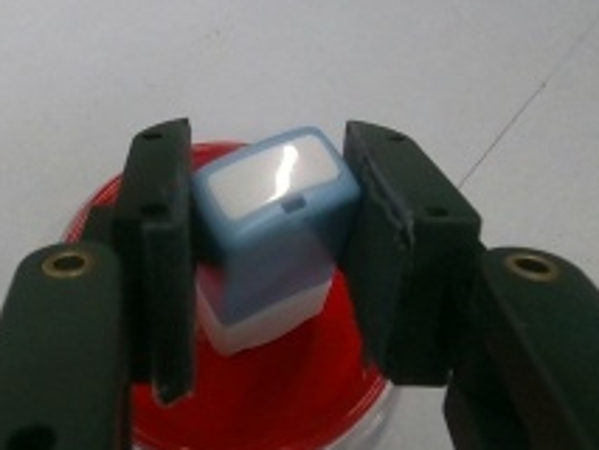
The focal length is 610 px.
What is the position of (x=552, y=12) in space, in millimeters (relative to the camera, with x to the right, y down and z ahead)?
(84, -71, 217)

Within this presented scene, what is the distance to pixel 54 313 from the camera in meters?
0.060

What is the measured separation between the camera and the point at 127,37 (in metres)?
0.182

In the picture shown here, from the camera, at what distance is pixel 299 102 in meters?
0.179

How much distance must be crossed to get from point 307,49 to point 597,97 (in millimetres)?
90

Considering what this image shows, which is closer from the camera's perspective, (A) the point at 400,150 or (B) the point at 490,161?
(A) the point at 400,150

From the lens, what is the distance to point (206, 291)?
99mm

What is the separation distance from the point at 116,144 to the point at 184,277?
0.097 metres

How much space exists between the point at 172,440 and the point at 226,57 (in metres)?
0.116

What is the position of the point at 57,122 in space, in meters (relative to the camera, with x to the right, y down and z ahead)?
(-0.067, -0.028, 0.162)

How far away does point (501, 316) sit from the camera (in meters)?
0.067

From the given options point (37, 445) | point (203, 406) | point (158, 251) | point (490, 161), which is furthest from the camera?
point (490, 161)

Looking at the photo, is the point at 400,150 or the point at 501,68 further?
the point at 501,68

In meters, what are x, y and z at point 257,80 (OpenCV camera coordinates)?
(-0.013, -0.043, 0.181)

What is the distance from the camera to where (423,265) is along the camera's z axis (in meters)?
0.079

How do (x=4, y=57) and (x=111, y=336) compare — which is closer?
(x=111, y=336)

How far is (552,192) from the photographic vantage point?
17.6 cm

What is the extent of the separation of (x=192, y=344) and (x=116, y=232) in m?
0.019

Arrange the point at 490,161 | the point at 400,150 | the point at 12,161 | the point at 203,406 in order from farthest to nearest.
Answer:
1. the point at 490,161
2. the point at 12,161
3. the point at 203,406
4. the point at 400,150

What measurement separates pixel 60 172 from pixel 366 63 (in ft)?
0.320

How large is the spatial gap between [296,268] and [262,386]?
0.033 meters

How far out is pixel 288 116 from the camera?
176mm

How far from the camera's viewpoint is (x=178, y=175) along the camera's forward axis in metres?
0.083
